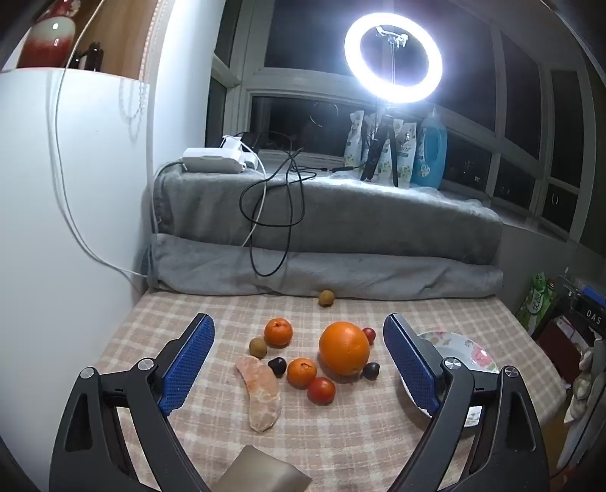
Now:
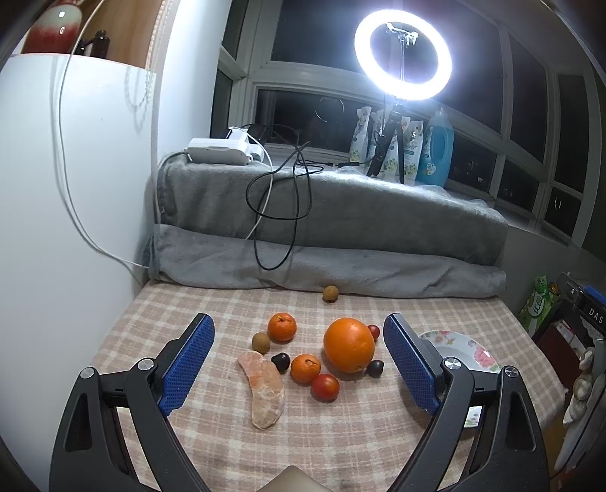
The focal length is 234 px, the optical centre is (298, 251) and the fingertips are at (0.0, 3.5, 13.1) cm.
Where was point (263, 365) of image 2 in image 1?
[260, 369]
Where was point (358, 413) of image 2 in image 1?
[354, 415]
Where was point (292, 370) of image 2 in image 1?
[288, 374]
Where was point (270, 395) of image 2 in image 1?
[267, 398]
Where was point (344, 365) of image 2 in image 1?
[340, 367]
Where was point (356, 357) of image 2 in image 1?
[352, 360]
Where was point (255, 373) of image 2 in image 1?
[251, 377]
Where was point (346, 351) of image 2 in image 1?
[341, 354]
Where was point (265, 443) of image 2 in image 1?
[262, 445]
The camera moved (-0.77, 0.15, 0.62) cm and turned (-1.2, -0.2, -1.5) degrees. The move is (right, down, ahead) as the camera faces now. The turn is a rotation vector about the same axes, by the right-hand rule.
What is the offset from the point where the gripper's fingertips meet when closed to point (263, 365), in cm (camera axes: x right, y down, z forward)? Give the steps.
In image 1: (260, 369)
Lens distortion: too large to triangulate
Depth ≈ 25.3 cm
Right of the camera ≈ -4.2 cm
Down from the camera ≈ 13.6 cm
From the fingertips = (right, down, depth) - fingertips = (-4.2, 13.6, 25.3) - (0.0, 3.5, 13.1) = (-4.2, 10.1, 12.2) cm
Is that point where the fingertips would close? no
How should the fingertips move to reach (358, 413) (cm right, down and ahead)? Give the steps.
In image 1: (354, 415)
Lens distortion: too large to triangulate
Depth ≈ 21.9 cm
Right of the camera ≈ 6.9 cm
Down from the camera ≈ 18.9 cm
From the fingertips = (right, down, depth) - fingertips = (6.9, 18.9, 21.9) - (0.0, 3.5, 13.1) = (6.9, 15.4, 8.8) cm
Is that point where the fingertips would close? no
